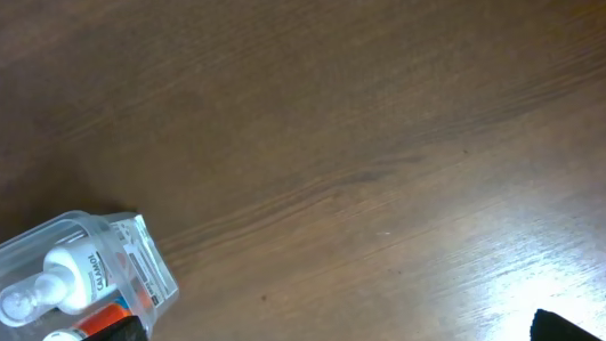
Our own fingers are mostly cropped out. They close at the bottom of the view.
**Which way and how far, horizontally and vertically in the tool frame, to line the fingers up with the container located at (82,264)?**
left 21.1cm, then down 11.0cm

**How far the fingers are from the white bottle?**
30.3cm

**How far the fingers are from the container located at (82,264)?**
30.7cm

